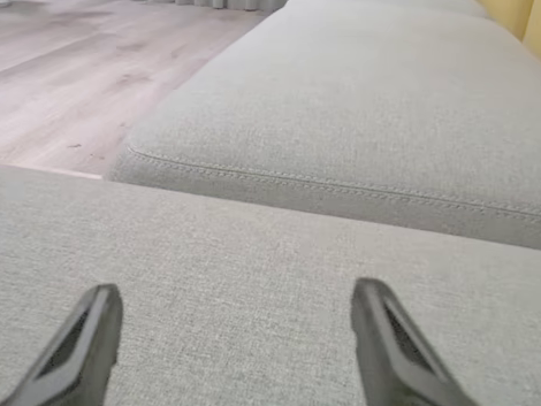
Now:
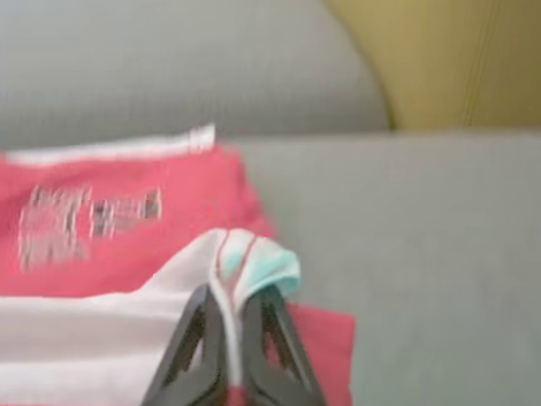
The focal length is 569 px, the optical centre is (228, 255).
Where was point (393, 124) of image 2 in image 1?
out of view
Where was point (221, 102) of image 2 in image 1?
out of view
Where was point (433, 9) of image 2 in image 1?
out of view
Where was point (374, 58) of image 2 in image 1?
out of view
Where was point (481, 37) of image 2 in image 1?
out of view
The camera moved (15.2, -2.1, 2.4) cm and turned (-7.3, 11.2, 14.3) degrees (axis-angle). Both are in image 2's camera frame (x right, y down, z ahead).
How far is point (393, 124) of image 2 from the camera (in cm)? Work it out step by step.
In image 1: out of view, so can't triangulate
Depth by eye ≈ 54.5 cm
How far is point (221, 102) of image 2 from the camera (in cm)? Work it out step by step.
In image 1: out of view, so can't triangulate
Depth by eye ≈ 49.3 cm
